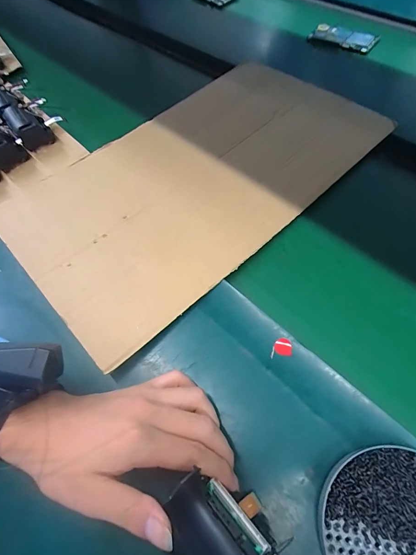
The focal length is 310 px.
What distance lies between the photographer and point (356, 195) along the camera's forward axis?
1.282 feet

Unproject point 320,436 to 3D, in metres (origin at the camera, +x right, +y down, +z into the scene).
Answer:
(0.097, 0.136, 0.265)

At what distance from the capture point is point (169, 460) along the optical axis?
216 millimetres

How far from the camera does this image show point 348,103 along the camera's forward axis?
1.535 ft

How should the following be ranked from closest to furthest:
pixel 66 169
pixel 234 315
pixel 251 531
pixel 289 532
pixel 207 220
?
1. pixel 251 531
2. pixel 289 532
3. pixel 234 315
4. pixel 207 220
5. pixel 66 169

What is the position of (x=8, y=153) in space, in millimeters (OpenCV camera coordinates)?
(-295, -185, 466)

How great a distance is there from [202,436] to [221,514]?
5.0 centimetres

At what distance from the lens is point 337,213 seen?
38.1cm

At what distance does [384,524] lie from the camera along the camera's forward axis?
0.727ft

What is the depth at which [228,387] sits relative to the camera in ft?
0.96

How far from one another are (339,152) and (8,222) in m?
0.47

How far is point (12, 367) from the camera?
0.24 m

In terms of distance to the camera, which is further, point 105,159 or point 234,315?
point 105,159

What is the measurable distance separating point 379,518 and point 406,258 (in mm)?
256

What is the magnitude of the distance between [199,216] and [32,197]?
0.25 m

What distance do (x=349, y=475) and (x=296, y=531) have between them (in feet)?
0.19

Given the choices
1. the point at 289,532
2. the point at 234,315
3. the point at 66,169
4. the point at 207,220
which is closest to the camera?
the point at 289,532

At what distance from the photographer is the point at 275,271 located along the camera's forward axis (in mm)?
356

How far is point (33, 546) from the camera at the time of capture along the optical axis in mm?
254

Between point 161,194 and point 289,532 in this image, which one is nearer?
point 289,532

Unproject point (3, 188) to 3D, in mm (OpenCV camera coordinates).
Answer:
(-303, -132, 466)

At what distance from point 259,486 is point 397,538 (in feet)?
0.33

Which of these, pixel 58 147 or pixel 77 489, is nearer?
pixel 77 489
